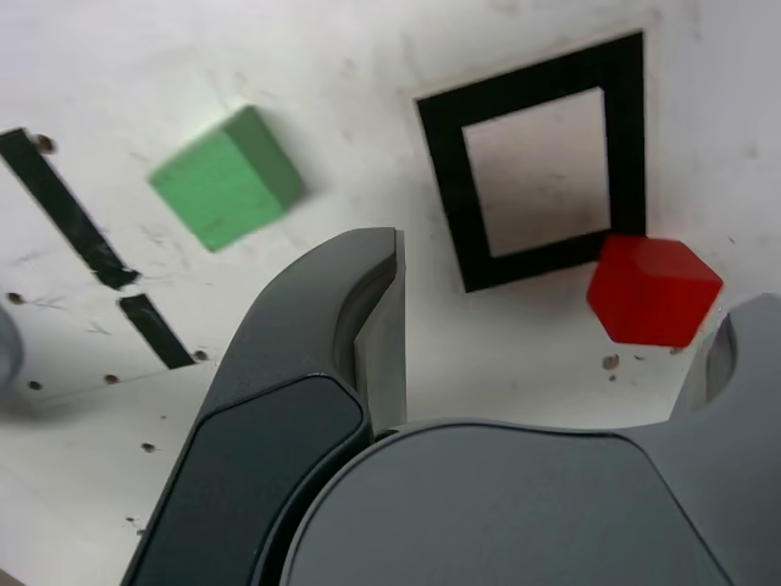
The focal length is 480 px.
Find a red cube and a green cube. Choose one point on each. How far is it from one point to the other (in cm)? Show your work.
Red cube: at (652, 292), depth ~ 21.4 cm
Green cube: at (232, 182), depth ~ 18.8 cm
Difference in the image plane ~ 18.6 cm
Depth difference = 21.4 - 18.8 = 2.6 cm
Straight-line distance = sqrt(difference in the image plane**2 + depth difference**2) = sqrt(18.6**2 + 2.6**2) = 18.8 cm
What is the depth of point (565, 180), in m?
0.229
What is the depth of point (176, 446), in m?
0.338
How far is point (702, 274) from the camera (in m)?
0.214
